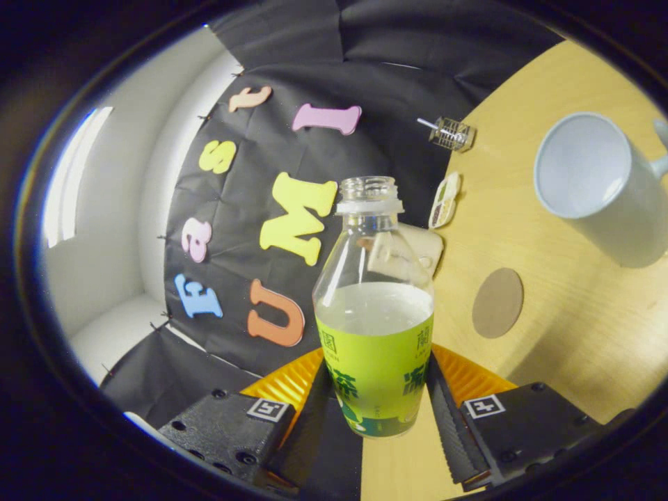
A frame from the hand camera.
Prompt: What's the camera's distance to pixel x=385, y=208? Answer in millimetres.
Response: around 102mm

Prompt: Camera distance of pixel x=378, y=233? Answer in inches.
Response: around 4.0in

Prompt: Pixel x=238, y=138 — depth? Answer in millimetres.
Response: around 879mm

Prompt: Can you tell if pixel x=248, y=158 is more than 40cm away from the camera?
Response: yep

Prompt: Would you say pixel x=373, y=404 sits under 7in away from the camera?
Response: yep

